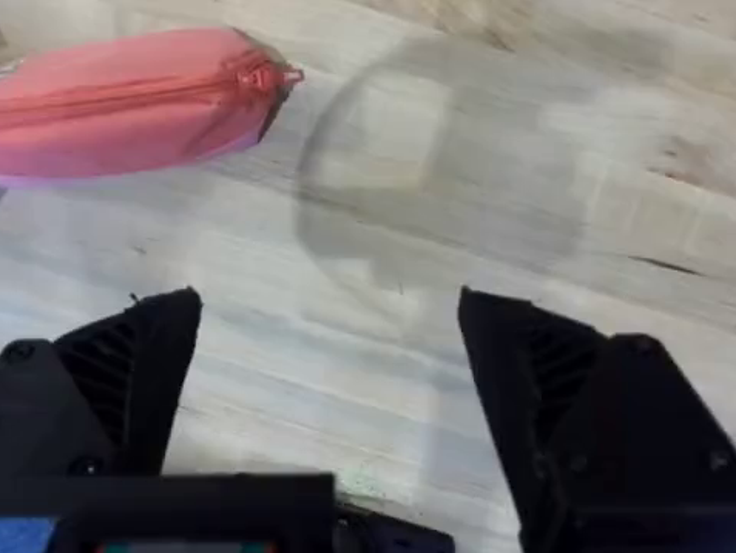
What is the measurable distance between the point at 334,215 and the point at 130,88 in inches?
6.42

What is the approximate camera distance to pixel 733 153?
396 mm

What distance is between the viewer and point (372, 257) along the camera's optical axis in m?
0.423

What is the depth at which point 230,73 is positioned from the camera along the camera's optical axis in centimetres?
31.6

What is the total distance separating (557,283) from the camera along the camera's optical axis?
0.427m

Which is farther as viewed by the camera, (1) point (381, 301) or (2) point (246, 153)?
(1) point (381, 301)

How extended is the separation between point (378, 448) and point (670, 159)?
0.306m

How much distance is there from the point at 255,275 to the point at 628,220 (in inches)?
10.74

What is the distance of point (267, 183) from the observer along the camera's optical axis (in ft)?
1.336

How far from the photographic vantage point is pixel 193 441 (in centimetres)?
47.6

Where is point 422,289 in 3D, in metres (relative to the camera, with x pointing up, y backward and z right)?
(-0.010, -0.430, 0.040)

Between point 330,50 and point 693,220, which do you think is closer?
point 330,50

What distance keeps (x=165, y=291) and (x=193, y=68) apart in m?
0.187

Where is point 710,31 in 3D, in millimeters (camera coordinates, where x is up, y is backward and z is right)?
(156, -374, 217)

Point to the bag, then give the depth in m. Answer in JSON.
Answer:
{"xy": [90, 104], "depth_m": 0.310}

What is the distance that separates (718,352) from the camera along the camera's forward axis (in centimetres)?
44.1

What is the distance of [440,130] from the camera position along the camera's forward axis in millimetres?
394

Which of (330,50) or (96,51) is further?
(330,50)
